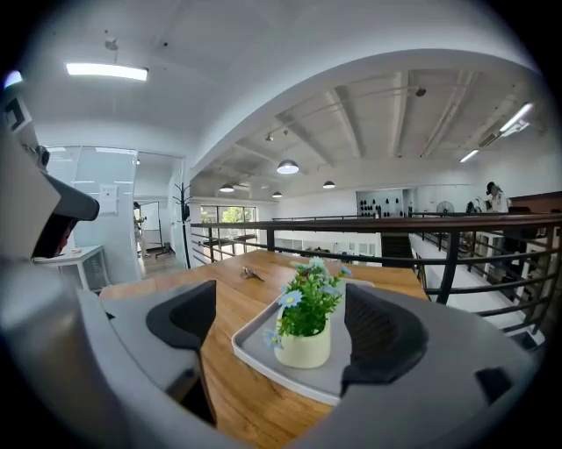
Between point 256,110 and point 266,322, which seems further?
point 256,110

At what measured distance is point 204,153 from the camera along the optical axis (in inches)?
79.08

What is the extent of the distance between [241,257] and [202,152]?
2268 mm

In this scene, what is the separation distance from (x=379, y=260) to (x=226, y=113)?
2562mm

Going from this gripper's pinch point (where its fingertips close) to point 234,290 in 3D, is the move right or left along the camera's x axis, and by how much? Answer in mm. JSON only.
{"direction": "left", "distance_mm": 168}

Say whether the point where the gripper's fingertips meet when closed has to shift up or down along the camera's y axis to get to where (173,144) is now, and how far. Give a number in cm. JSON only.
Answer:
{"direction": "up", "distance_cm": 165.5}

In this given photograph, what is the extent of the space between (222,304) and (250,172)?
21.761 ft

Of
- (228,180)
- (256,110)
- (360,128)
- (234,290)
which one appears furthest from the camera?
(228,180)

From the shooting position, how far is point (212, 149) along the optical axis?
1.850 meters

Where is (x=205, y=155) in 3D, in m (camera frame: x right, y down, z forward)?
(-1.283, -1.131, 1.998)

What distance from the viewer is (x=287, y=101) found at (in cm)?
105.9

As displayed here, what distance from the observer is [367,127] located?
3372mm

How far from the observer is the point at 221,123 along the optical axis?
1689 mm

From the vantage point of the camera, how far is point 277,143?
14.104 ft

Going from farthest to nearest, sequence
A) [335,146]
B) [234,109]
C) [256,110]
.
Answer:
[335,146] → [234,109] → [256,110]

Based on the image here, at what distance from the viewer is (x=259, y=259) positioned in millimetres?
834

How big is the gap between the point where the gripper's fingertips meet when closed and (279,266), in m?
0.628

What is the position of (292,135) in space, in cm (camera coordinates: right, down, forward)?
(42.5, -274.8, 383.3)

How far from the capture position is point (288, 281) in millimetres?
527

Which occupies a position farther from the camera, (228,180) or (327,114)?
(228,180)

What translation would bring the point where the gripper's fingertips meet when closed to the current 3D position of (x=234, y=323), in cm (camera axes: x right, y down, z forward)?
(-11.4, 22.4, 18.8)

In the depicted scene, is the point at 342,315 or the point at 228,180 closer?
the point at 342,315

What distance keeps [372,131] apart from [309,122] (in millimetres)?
2373

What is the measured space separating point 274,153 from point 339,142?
2.572 meters

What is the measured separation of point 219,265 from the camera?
72.3cm

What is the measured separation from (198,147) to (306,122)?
3039 millimetres

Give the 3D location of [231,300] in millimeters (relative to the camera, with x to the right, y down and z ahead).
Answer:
(-165, 274, 399)
